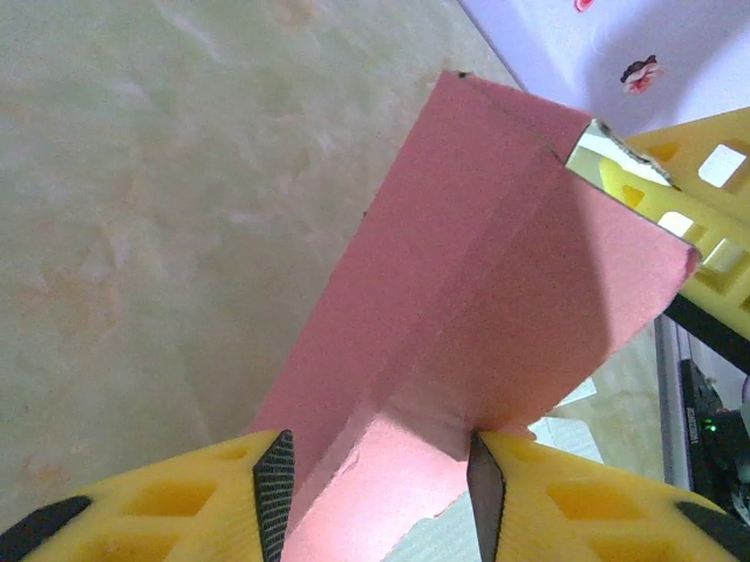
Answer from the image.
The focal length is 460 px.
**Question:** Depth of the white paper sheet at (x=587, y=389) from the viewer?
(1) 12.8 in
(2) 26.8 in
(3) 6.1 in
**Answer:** 1

